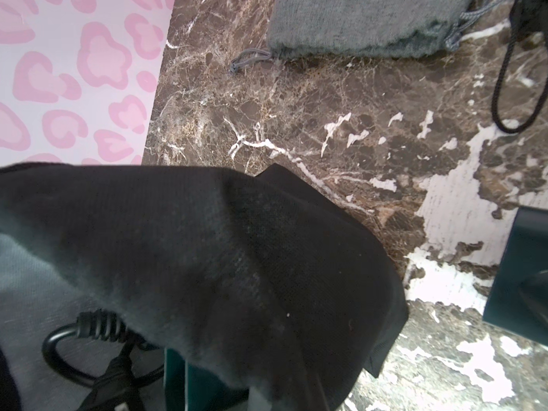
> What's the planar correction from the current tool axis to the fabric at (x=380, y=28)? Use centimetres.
right by 6.6, then up by 13.3
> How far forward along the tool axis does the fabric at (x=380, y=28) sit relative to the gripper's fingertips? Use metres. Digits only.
0.197
